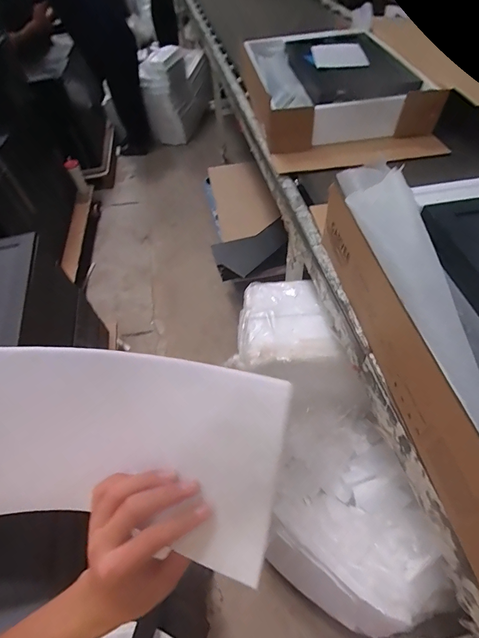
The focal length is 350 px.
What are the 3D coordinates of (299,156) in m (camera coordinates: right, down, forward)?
(0.231, -0.628, 1.349)

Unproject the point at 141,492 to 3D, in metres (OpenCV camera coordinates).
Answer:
(-0.082, 0.145, 0.293)

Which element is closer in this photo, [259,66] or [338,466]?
[338,466]

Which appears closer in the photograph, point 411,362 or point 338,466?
point 411,362

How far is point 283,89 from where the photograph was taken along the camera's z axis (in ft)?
5.061

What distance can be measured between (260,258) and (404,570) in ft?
4.674

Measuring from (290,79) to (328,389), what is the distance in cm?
139.4

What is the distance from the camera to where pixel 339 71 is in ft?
5.083

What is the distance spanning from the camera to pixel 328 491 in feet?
3.858

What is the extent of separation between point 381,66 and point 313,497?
1732mm

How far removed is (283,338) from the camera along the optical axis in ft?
3.500

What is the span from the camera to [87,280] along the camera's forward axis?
243.1 centimetres

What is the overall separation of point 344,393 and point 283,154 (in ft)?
3.015

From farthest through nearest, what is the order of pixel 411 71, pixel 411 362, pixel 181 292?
1. pixel 181 292
2. pixel 411 71
3. pixel 411 362

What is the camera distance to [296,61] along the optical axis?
1.689 meters

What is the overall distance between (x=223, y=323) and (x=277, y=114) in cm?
112.4

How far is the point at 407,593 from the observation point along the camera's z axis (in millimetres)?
897

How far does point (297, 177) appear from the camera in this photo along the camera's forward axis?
49.08 inches

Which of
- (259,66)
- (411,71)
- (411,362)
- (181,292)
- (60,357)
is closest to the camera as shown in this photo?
(60,357)

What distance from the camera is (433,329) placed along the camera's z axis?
1.978 feet

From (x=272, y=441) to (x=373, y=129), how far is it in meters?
1.422

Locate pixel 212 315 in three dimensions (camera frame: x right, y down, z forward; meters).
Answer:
(-0.158, -0.021, 2.038)

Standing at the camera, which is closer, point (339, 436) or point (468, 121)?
point (339, 436)
